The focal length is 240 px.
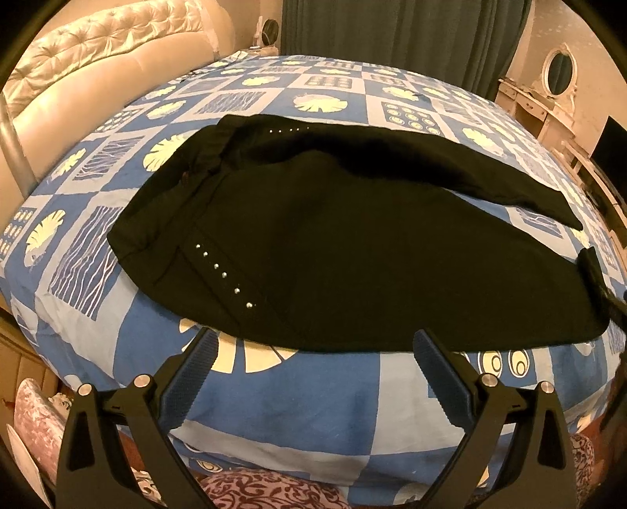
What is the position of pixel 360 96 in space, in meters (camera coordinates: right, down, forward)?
(0.124, -0.449, 0.529)

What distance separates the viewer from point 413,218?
23.6cm

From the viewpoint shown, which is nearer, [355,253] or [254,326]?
[254,326]

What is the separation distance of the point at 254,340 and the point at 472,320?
0.187 m

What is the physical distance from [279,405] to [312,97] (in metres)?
0.626

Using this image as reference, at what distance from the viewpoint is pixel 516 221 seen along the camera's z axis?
0.278 meters

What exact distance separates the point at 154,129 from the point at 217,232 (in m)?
0.455

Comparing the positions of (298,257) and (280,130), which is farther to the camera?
(280,130)

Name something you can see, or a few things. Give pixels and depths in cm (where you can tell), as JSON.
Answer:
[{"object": "headboard", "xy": [98, 51]}, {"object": "bedspread", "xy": [313, 396], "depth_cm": 14.8}, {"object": "pants", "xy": [352, 243], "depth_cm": 21.3}]

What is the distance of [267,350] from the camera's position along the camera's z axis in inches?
6.53

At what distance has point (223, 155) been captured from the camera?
293 mm

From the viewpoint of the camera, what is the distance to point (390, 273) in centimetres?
19.9

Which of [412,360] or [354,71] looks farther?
[354,71]

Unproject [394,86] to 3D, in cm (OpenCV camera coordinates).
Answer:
(29.1, -64.4, 66.9)

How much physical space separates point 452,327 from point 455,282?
47 millimetres

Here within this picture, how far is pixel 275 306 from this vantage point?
17.6 centimetres

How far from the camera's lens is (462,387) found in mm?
62

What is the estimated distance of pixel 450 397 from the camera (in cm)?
6.9
